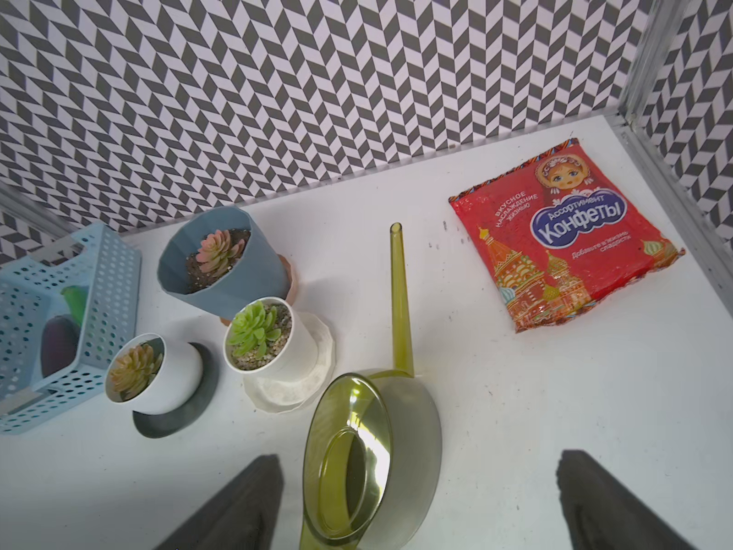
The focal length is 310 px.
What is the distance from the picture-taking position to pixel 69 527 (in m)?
0.439

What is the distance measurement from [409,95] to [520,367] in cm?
44.3

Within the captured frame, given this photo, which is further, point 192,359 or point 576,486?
point 192,359

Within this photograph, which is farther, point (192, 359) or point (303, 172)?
point (303, 172)

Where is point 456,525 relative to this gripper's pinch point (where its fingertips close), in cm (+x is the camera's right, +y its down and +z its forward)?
(7.9, 18.9, 21.2)

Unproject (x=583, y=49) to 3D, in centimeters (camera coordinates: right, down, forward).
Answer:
(35.0, -33.8, 47.1)

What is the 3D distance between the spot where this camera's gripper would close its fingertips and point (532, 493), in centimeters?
30.1

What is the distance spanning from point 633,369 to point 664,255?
0.441 feet

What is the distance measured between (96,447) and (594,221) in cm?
76.1

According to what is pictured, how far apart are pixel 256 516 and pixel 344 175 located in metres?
0.626

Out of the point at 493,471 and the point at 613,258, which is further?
the point at 613,258

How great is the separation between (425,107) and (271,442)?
0.548 metres

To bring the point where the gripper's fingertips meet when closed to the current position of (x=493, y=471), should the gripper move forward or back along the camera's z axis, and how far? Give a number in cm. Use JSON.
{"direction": "forward", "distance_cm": 22.3}

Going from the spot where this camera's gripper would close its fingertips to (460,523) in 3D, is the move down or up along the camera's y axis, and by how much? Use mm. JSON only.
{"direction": "down", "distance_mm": 187}

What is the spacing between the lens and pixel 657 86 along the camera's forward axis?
484 mm

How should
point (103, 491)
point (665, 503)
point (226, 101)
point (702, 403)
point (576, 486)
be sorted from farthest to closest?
1. point (226, 101)
2. point (103, 491)
3. point (702, 403)
4. point (665, 503)
5. point (576, 486)

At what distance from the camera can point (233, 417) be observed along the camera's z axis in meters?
0.443

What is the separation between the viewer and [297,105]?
1.809 ft

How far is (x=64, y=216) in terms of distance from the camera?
0.747 m

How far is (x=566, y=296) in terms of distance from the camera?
1.143ft

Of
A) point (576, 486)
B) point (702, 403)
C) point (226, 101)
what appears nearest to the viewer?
point (576, 486)

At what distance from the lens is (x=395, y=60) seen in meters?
0.492

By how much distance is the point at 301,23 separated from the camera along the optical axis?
1.513 ft

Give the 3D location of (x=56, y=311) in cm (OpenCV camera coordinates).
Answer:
(-61.1, 7.0, 68.4)

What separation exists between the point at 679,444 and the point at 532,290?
0.662 feet

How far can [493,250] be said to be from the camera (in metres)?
0.412

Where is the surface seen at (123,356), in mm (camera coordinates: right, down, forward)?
(-334, 107, 463)
